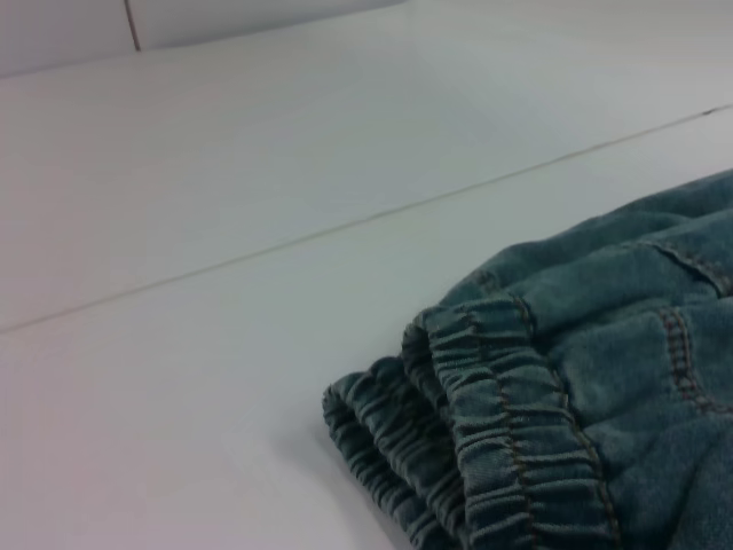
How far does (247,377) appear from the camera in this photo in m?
0.299

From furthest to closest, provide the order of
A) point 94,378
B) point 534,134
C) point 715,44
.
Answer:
point 715,44, point 534,134, point 94,378

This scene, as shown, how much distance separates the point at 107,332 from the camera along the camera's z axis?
338 millimetres

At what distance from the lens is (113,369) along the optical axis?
31.3cm

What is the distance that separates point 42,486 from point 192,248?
176 mm

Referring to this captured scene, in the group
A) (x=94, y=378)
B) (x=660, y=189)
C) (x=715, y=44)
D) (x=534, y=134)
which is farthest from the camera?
(x=715, y=44)

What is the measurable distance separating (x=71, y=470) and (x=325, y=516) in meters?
0.100

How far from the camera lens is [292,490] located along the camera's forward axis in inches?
9.60

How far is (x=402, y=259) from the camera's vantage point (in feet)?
1.223

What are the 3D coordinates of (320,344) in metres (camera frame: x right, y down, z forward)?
(-0.017, 0.030, 0.314)

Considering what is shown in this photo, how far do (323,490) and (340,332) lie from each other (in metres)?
0.092

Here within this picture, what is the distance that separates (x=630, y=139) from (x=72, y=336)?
376 mm

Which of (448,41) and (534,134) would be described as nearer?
(534,134)

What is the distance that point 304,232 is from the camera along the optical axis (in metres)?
0.411

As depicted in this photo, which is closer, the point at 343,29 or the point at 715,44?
the point at 715,44

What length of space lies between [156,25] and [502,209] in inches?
23.88

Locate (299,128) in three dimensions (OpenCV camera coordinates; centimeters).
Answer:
(-4.8, -12.1, 56.7)

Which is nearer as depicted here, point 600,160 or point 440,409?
point 440,409

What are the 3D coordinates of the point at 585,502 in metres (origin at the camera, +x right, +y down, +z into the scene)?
(0.064, 0.064, 0.199)

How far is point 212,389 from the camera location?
0.295 meters

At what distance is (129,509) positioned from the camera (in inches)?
9.59

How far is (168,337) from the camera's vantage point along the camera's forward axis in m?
0.330

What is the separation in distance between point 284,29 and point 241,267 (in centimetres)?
59.9
